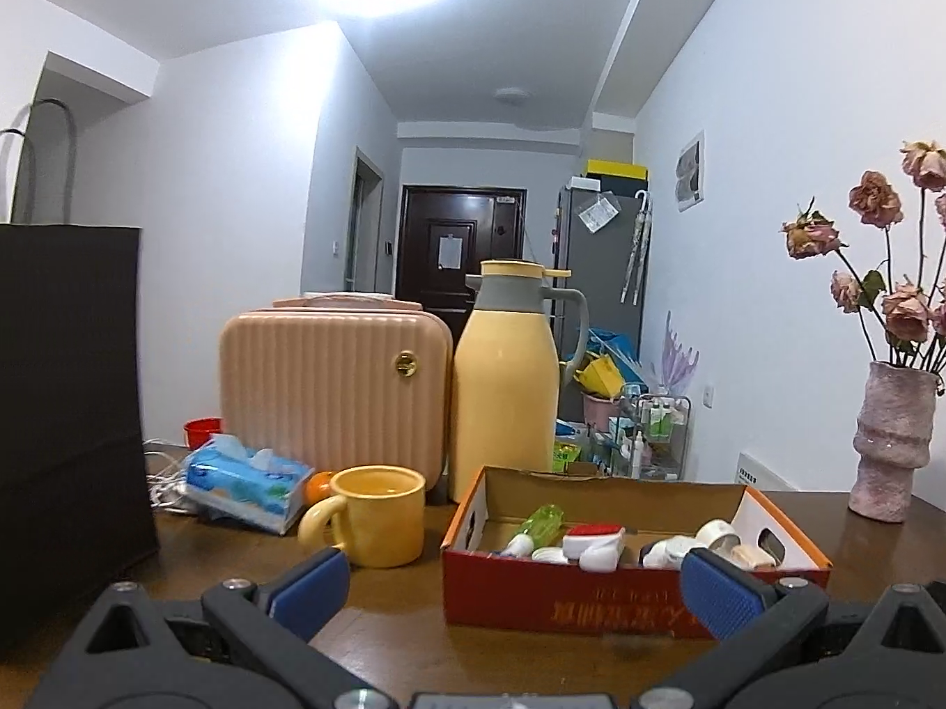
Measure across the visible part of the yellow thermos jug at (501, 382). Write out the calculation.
Physical span ≈ 13.5 cm
Opposite edges: (453, 375), (558, 392)
Span in pixels = √((558 - 453)² + (392 - 375)²) = 106 px
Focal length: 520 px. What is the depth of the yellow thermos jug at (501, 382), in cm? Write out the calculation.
Depth = focal length · physical span / span in pixels = 520 · 13.5 / 106 = 66.2 cm
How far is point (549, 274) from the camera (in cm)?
63.6
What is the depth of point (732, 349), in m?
1.798
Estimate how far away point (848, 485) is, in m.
1.059
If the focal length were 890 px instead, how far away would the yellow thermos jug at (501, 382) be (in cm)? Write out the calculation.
Depth = focal length · physical span / span in pixels = 890 · 13.5 / 106 = 113.3 cm
